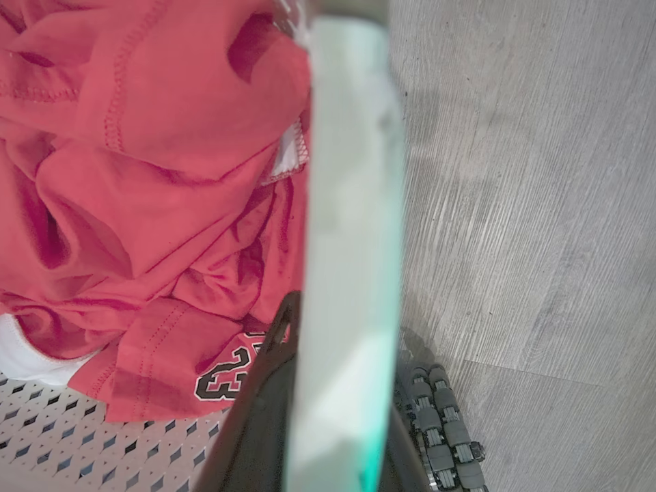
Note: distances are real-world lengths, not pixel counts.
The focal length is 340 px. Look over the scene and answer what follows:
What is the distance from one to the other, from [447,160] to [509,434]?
394 mm

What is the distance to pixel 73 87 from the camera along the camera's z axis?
0.115 meters

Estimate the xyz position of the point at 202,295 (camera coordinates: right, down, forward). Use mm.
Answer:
(-64, 25, 169)

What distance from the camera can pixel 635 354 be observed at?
0.447 metres

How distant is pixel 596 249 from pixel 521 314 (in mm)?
118

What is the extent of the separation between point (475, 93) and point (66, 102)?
16.01 inches

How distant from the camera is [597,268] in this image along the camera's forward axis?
1.399ft

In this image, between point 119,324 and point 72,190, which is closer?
point 72,190

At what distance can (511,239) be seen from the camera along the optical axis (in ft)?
1.390

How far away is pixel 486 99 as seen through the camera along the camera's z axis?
0.397 metres

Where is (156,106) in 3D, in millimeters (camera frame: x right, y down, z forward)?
(-57, -47, 108)

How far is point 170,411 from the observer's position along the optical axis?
164 mm

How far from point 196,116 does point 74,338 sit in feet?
0.497

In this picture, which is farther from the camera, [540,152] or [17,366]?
[540,152]

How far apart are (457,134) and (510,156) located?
0.067 m

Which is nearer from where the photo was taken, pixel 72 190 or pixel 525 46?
pixel 72 190

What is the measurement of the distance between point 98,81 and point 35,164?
54mm

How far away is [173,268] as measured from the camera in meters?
0.157

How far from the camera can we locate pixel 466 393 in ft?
1.551

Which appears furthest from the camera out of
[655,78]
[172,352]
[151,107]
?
[655,78]

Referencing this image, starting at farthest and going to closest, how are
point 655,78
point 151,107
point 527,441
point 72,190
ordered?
1. point 527,441
2. point 655,78
3. point 72,190
4. point 151,107

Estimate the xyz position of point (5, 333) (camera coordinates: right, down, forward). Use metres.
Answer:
(-0.176, 0.048, 0.169)

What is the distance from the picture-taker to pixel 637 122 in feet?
1.286
